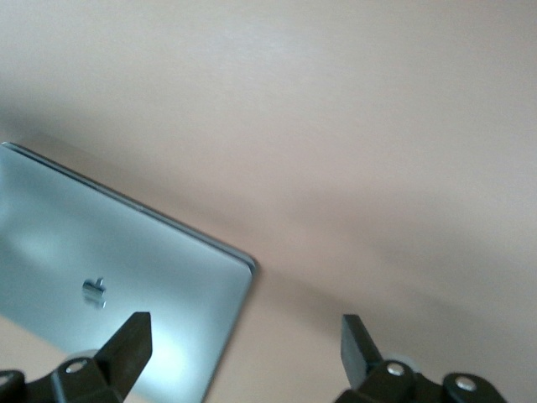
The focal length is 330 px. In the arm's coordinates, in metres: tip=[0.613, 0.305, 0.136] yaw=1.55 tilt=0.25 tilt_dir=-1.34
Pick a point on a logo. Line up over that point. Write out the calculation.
Logo: at (93, 293)
Spot straight below the gripper: (293, 243)
Gap right in the picture ≈ -0.217 m
Gap up in the picture ≈ -0.069 m
Picture right, in the arm's axes = (cos(yaw), sin(yaw)) = (cos(1.55), sin(1.55)) = (0.021, 1.000)
Picture up, in the arm's axes = (-sin(yaw), cos(yaw)) = (-1.000, 0.021)
Move = gap right * picture right + gap up * picture up = -0.217 * (0.021, 1.000) + (-0.069) * (-1.000, 0.021) = (0.064, -0.218) m
Goal = tip + move = (0.613, 0.305) + (0.064, -0.218) = (0.677, 0.087) m
Distance to move = sqrt(0.064^2 + (-0.218)^2) = 0.227 m
Lined up to begin with (within 0.02 m)? 0.227 >= 0.02, so no
